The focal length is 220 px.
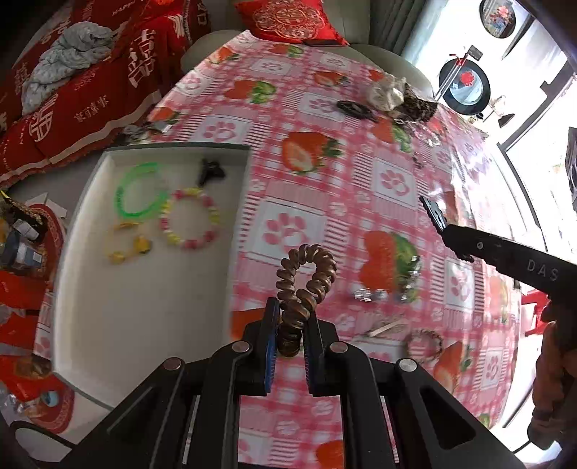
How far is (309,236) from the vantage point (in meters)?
0.237

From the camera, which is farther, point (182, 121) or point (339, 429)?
point (182, 121)

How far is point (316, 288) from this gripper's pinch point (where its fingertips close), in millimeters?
32

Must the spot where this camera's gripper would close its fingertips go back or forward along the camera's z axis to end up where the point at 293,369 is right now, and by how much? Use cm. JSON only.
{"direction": "forward", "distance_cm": 6.0}

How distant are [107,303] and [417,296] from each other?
35.4 centimetres

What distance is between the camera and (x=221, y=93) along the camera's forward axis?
30.4 cm

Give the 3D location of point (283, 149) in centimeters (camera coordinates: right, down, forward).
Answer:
(-1.0, -12.8, 27.4)

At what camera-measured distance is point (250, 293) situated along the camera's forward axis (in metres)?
0.209

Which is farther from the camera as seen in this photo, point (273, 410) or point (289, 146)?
point (289, 146)

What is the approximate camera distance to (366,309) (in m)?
0.219

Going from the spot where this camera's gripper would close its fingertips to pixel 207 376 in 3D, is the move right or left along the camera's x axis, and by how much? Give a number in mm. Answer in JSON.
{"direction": "left", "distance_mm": 28}

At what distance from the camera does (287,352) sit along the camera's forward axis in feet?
0.344

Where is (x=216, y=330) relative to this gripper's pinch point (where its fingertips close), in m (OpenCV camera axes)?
(-0.068, 0.043, 0.056)

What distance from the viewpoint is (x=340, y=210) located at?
0.832 feet

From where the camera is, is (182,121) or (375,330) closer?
(375,330)

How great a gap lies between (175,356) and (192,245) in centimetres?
11.1

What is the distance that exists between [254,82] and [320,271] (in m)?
0.389

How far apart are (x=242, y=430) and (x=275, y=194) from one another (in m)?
0.259

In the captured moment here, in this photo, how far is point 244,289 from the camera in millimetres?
209

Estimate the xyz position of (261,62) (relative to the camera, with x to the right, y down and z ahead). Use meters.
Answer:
(-0.065, -0.402, 0.360)

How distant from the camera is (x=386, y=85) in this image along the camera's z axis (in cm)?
33.0

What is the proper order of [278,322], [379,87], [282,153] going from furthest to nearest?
[379,87], [282,153], [278,322]

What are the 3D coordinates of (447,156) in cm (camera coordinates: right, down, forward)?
(31.7, -18.2, 34.0)

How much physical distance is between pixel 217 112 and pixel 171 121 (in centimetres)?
7.6

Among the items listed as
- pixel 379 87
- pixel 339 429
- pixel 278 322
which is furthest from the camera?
pixel 379 87

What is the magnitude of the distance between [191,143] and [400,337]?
0.324 m

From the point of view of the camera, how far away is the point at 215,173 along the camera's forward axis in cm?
23.3
